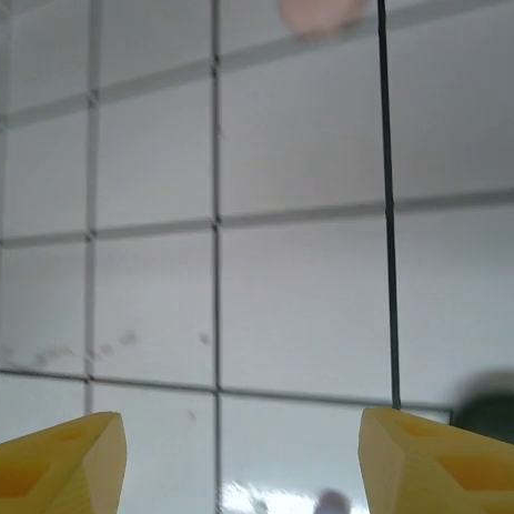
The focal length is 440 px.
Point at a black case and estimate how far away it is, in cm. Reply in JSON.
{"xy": [510, 416], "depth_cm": 19.0}
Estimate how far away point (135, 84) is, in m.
0.301
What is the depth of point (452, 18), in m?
0.218
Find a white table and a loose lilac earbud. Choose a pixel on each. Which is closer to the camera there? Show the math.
White table: at (154, 289), depth ~ 28.2 cm
Loose lilac earbud: at (330, 513), depth ~ 22.7 cm
Comparison: 22.7 < 28.2
Closer: loose lilac earbud
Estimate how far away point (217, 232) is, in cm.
26.6
